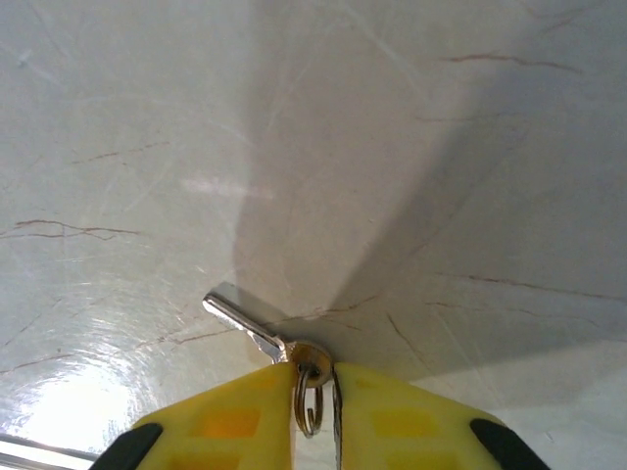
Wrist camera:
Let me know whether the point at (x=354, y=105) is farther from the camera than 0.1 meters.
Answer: No
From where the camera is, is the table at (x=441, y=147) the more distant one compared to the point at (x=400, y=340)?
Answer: No
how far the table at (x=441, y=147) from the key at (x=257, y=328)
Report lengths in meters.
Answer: 0.056 meters
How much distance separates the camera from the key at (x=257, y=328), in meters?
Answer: 0.089 meters
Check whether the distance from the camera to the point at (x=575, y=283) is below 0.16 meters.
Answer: Yes
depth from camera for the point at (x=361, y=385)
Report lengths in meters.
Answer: 0.077 meters
